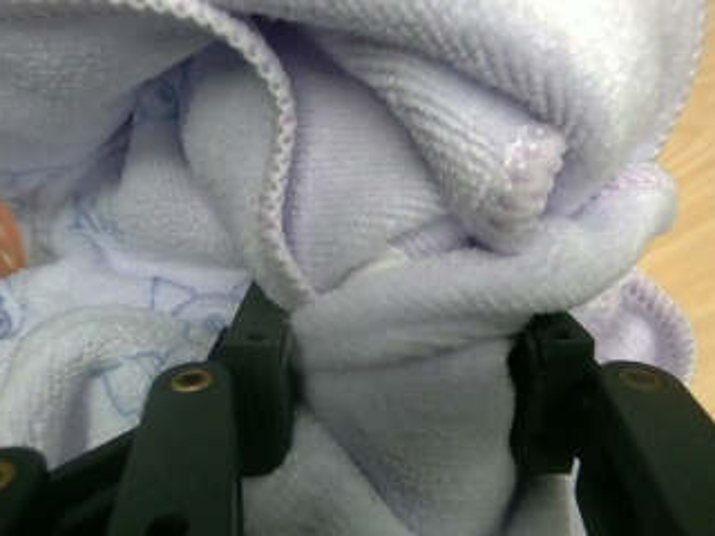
**Could you work out the distance between the lavender towel at (405, 224) and the spot at pixel (389, 378) (cm)? Leave out the unit.**
2.5

**Between the spot at pixel (620, 94) and the spot at pixel (211, 213), which is at greater depth?**
spot at pixel (211, 213)

**Find the real distance, not the image one, between the spot at pixel (237, 90) and the spot at pixel (620, 94). Use cm. Leave out the unit.**
5.5

**What distance separates the lavender towel at (405, 224) from the camera (cm)? Leave out the unit.**
7.4

**Report the point-to-point distance between the spot at pixel (358, 436) and the spot at pixel (211, 213). Use cm. Leave out the unit.**
4.8

**Measure how far the spot at pixel (264, 126) and the spot at pixel (139, 215) are from each other. Use cm. Leave out the unit.**
3.3

**The spot at pixel (264, 126) is how far from the camera (cm)? Leave out the unit.**
7.6

**Camera distance of the spot at pixel (389, 378) (cm)? Leave out the unit.**
7.9

